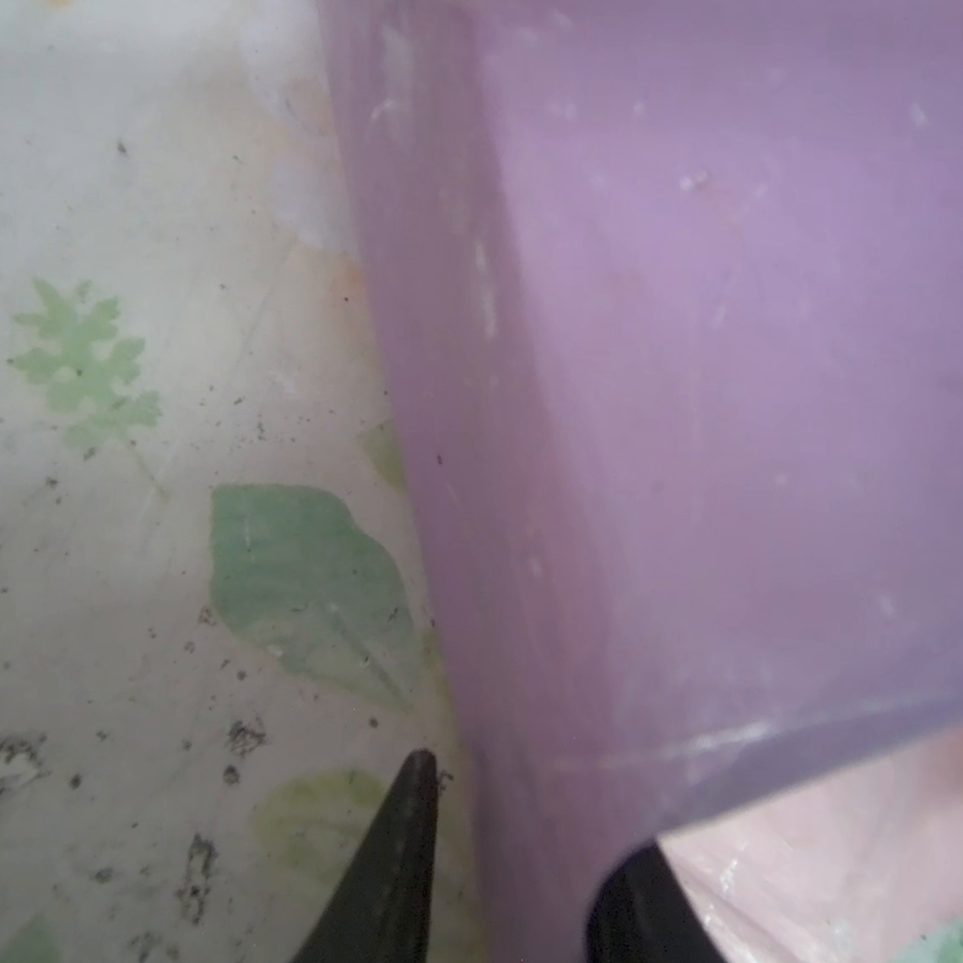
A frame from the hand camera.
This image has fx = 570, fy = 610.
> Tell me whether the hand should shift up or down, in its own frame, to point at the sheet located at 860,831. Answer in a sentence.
To aim directly at the sheet located at 860,831, the end effector must shift, in its own frame, down.
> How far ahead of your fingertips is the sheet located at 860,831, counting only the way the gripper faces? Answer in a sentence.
The remaining forward travel before the fingers are even with the sheet located at 860,831 is 0.7 inches.
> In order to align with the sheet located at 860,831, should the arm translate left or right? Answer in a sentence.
With respect to the fingers, the sheet located at 860,831 is located on the right.
